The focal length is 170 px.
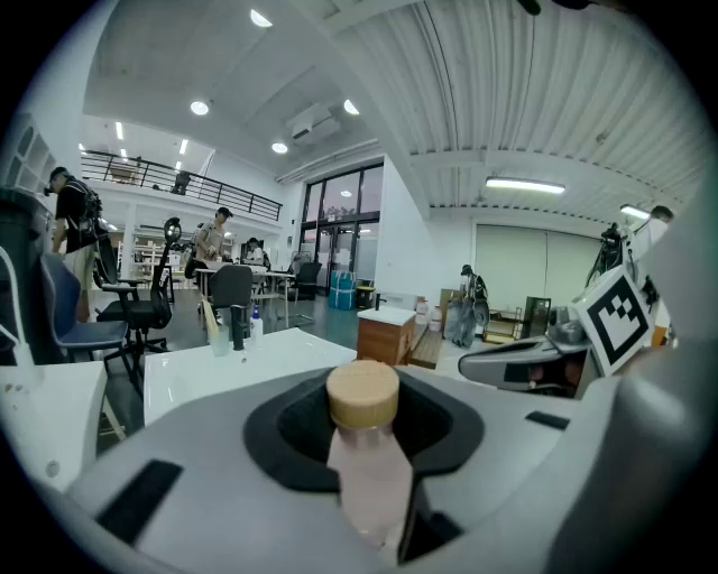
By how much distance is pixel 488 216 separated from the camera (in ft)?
10.028

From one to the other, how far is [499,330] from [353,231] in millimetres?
4583

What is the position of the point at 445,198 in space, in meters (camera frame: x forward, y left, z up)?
(3.091, -1.824, 1.797)

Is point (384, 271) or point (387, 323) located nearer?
point (387, 323)

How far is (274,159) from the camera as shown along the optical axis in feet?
17.202

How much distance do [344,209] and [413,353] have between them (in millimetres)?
4776

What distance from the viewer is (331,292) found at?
3.946m

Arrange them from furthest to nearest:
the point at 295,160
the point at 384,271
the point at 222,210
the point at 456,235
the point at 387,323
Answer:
the point at 295,160
the point at 384,271
the point at 456,235
the point at 222,210
the point at 387,323

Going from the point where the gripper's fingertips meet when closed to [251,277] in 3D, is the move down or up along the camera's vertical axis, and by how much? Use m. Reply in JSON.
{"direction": "up", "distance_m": 0.125}

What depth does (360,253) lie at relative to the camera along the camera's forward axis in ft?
16.291

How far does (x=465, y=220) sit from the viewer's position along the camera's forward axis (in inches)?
131.02

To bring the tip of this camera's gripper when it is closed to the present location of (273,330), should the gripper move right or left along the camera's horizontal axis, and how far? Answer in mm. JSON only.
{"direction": "left", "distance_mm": 1109}

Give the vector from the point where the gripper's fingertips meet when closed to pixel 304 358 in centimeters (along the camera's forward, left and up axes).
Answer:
(48.5, 21.3, -22.6)

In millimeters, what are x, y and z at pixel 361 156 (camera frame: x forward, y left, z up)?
(4495, -97, 3975)

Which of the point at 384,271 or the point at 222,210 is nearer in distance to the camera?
the point at 222,210

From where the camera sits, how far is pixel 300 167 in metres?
5.238

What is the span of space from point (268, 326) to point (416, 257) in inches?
131.66

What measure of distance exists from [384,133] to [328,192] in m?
4.845

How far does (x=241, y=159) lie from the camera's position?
14.709 ft

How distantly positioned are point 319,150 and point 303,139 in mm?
968

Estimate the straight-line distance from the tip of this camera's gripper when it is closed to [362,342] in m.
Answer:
1.372

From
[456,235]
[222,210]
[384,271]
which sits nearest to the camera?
[222,210]

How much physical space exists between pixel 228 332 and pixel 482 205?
14.662ft

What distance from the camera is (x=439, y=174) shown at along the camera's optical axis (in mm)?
2272

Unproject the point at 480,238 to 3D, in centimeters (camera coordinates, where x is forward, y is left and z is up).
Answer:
(319.6, -269.3, 102.8)

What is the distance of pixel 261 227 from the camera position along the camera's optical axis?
5596mm

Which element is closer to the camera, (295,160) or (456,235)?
(456,235)
